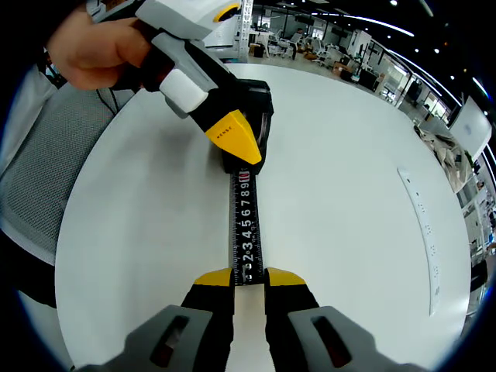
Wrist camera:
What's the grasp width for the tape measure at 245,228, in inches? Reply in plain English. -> The estimated width of the tape measure at 245,228 is 0.9 in.
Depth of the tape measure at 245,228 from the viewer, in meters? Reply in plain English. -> The range from the camera to the tape measure at 245,228 is 0.132 m.
